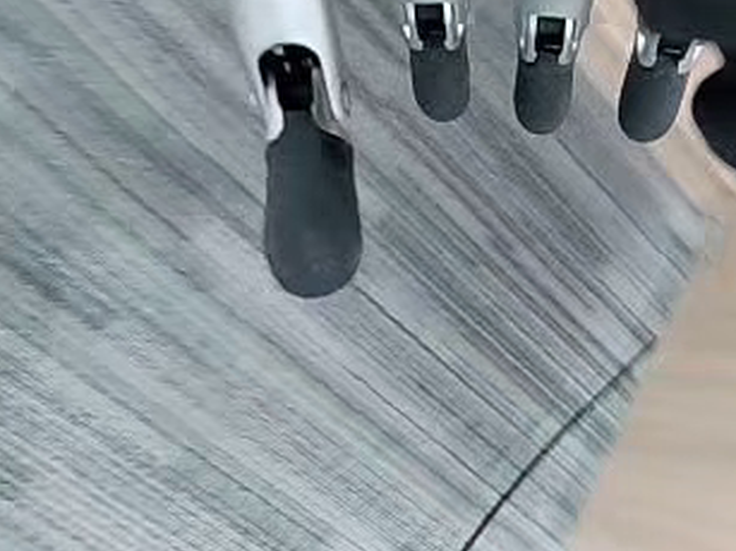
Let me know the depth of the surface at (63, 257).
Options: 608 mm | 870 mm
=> 608 mm
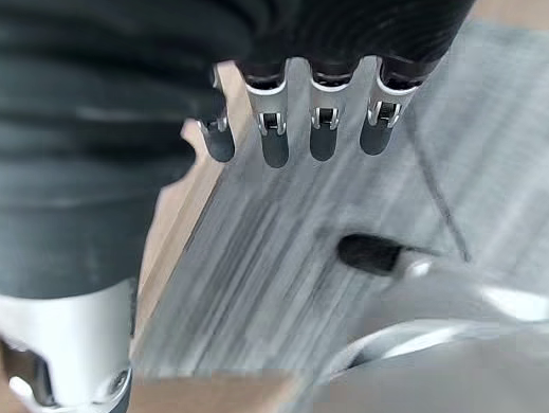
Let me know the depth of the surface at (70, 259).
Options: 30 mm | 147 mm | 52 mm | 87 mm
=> 52 mm
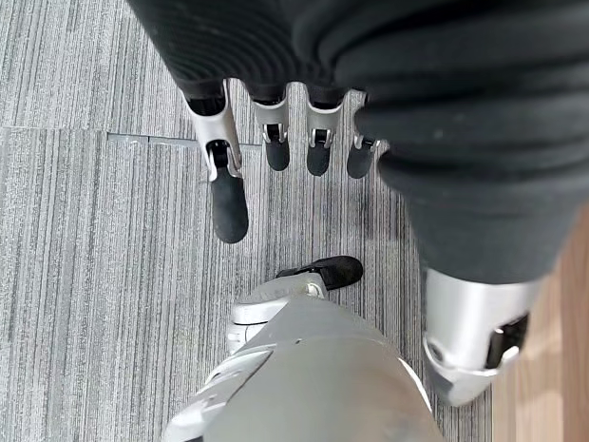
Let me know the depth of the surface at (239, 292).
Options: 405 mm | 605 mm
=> 605 mm
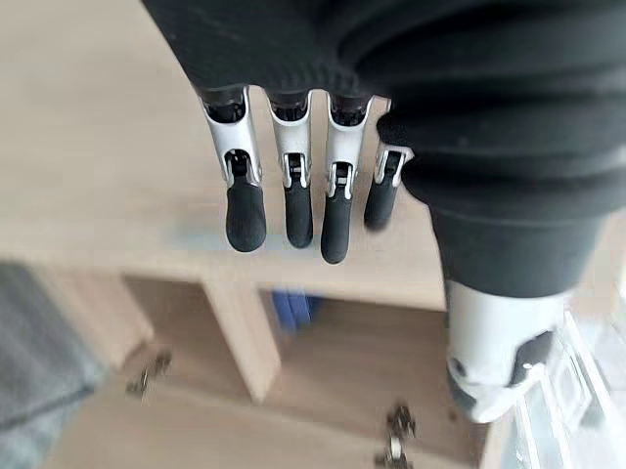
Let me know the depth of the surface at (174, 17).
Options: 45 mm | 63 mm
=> 63 mm
